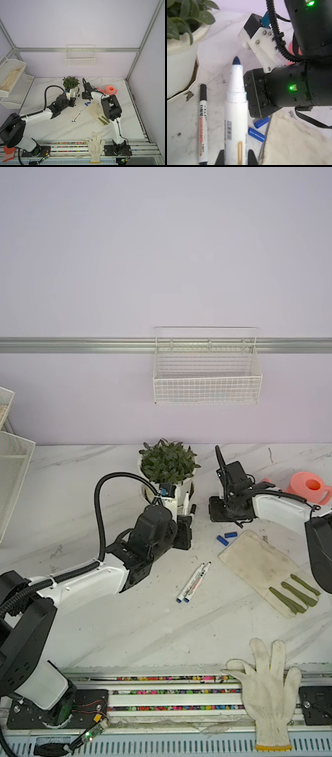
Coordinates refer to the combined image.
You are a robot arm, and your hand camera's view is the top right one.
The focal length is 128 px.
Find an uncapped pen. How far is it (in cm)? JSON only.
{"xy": [236, 98], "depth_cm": 6.7}
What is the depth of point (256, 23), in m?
0.197
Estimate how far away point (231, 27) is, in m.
0.416
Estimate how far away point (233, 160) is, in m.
0.066
